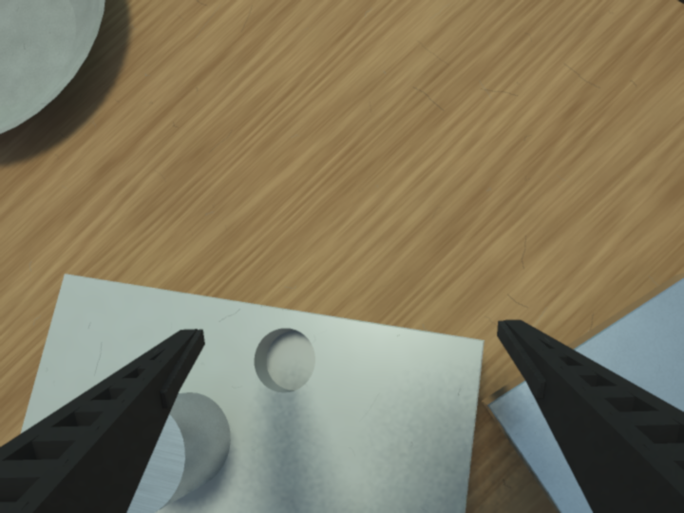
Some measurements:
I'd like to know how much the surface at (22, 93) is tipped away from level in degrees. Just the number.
0

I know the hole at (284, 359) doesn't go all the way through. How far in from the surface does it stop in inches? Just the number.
0.6

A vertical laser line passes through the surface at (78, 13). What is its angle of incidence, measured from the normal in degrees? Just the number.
26

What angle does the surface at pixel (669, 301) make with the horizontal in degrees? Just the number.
0

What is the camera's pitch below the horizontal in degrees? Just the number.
75

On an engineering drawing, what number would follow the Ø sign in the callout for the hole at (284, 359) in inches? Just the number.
1.0

